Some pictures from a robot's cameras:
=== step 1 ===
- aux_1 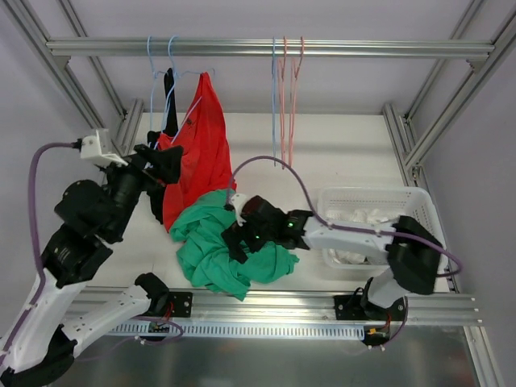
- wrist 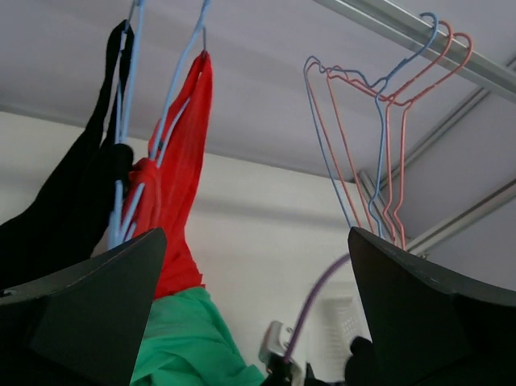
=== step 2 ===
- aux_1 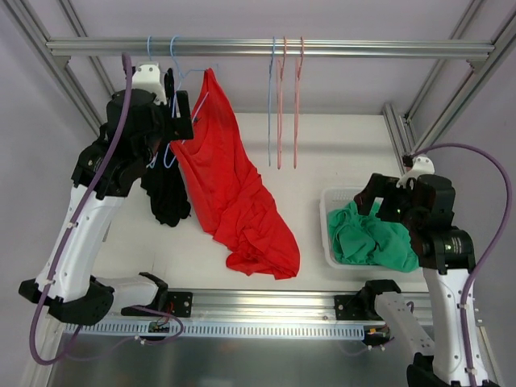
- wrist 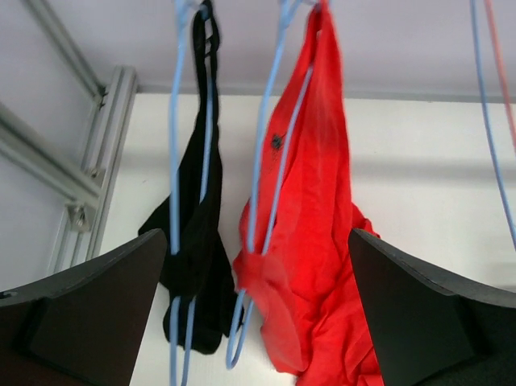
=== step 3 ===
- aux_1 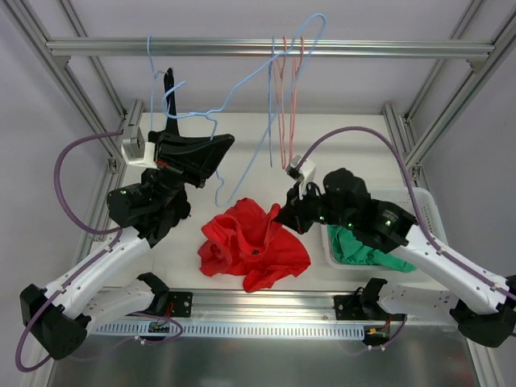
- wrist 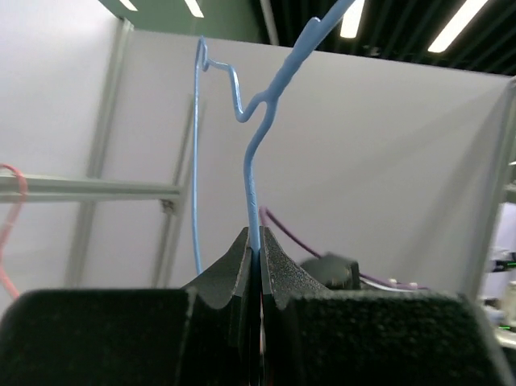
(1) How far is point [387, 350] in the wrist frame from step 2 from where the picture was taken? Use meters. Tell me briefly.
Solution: Maybe 0.107 m.
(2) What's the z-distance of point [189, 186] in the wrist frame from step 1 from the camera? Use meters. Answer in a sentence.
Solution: Its depth is about 0.532 m.
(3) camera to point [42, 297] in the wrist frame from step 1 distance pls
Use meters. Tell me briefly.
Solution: Estimated at 0.070 m.
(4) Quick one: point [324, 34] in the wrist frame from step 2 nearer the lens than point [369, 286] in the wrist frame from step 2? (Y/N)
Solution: N
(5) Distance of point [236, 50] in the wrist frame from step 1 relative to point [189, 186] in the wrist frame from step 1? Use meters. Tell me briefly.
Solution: Roughly 0.323 m.
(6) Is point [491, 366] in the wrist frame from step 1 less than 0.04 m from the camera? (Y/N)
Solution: N
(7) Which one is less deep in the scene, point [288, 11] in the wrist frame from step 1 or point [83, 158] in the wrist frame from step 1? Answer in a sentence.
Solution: That's point [83, 158] in the wrist frame from step 1.
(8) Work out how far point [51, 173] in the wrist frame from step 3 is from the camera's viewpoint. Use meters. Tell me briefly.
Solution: About 0.767 m.
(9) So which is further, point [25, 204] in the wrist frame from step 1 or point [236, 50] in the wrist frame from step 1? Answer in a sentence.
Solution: I'd go with point [236, 50] in the wrist frame from step 1.
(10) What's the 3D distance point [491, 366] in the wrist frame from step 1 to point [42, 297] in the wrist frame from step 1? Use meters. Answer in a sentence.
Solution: I get 0.095 m.
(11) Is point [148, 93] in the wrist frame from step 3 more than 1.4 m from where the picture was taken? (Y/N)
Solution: N
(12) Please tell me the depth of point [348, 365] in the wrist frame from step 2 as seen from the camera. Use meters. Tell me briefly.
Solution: Roughly 0.473 m from the viewpoint.
